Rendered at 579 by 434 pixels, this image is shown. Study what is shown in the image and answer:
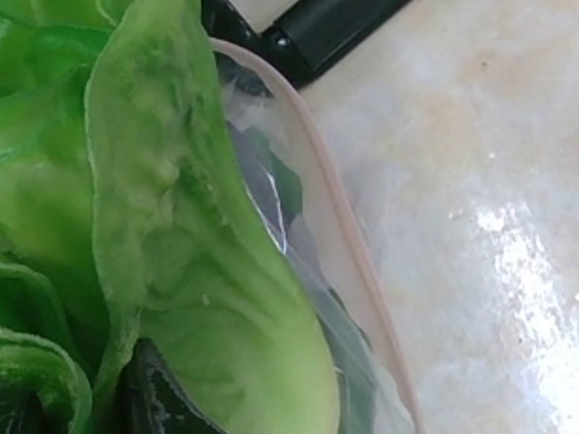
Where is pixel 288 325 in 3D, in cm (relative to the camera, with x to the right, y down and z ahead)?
(-0.1, 2.0, 15.5)

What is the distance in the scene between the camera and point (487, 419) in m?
0.305

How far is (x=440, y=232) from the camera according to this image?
313 mm

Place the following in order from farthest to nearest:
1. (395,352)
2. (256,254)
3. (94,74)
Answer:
(395,352)
(256,254)
(94,74)

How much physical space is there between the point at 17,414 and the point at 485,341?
233 mm

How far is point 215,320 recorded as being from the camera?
0.477 ft

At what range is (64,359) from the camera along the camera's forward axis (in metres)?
0.109

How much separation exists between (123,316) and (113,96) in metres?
0.033

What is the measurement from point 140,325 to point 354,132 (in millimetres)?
195

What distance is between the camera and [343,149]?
0.318 meters

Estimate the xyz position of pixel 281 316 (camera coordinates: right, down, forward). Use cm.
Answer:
(-0.2, 1.9, 15.4)

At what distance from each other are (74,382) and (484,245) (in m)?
0.225

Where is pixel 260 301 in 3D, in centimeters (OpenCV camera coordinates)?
(-0.6, 1.6, 15.1)

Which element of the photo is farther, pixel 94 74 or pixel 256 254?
pixel 256 254

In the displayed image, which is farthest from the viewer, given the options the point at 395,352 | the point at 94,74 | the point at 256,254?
the point at 395,352

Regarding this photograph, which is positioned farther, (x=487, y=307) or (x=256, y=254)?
(x=487, y=307)

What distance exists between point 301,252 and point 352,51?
0.258 feet

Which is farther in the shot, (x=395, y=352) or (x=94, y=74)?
(x=395, y=352)

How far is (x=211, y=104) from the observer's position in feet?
0.475

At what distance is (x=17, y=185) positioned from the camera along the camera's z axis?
12.0cm

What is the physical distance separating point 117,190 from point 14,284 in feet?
0.072

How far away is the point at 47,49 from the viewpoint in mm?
137

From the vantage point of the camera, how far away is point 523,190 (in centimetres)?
31.2
